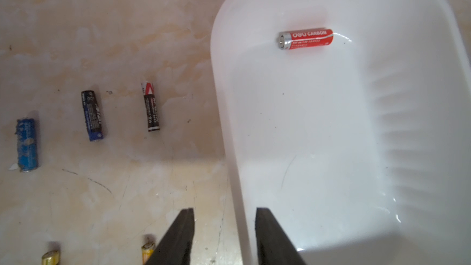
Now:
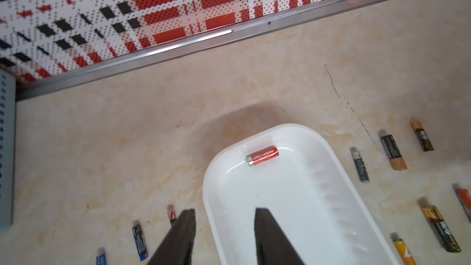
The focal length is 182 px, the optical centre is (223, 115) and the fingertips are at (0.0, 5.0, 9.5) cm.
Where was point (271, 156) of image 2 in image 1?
[319, 41]
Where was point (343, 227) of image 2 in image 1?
[394, 160]
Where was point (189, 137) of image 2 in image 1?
out of view
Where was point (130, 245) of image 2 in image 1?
[77, 118]
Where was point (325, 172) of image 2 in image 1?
[401, 78]
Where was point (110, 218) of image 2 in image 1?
[48, 73]
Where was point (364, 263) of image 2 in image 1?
[412, 207]
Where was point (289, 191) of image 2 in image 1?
[332, 98]
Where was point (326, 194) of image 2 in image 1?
[386, 112]
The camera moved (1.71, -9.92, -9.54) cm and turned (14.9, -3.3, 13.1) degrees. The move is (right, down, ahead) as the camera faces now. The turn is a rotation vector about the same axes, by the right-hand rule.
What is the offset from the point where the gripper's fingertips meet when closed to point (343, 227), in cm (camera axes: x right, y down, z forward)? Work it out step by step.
Match in image 1: (394, 160)
Lens distortion: small
With the camera's turn undone = (394, 160) rotated by (-14.9, 3.3, -13.1) degrees = (442, 170)
Shift in x = 442 - 343 = 99 px
Pixels from centre = 442 - 223 = 219 px
Depth = (focal length * move right - pixels from centre * move ahead) / shift = (182 * 1.71 - 219 * (-9.54)) / 99 = (311.22 - (-2089.26)) / 99 = 2400.48 / 99 = 24.2 cm
Right of the camera ~ 16.0 cm
Down from the camera ~ 14.0 cm
From the fingertips = (right, down, depth) - fingertips = (16.0, 14.0, 24.2) - (0.0, 5.0, 9.5) = (16.0, 9.0, 14.7) cm
Would closing now pinch that exact spot? no
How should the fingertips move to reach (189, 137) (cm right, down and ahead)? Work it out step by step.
Match in image 1: out of view, so can't triangulate
Estimated depth ~ 30.9 cm
Right of the camera ~ -5.9 cm
Down from the camera ~ 3.5 cm
From the fingertips = (right, down, depth) - fingertips = (-5.9, 3.5, 30.9) - (0.0, 5.0, 9.5) = (-5.9, -1.5, 21.4) cm
Would closing now pinch that exact spot? no
